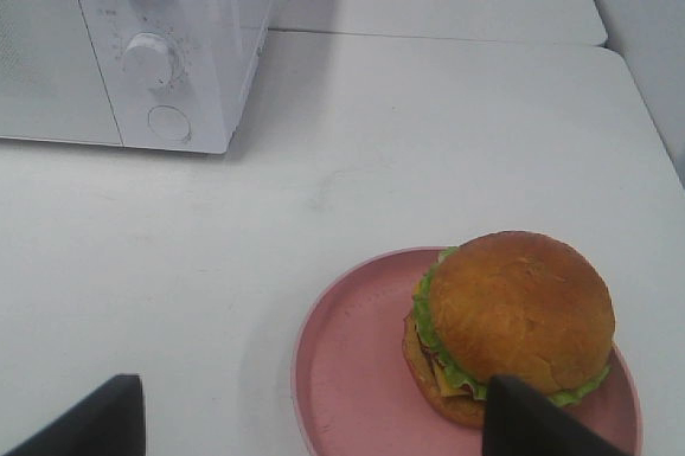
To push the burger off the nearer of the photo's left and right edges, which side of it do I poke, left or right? Left
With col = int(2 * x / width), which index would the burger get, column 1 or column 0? Column 1
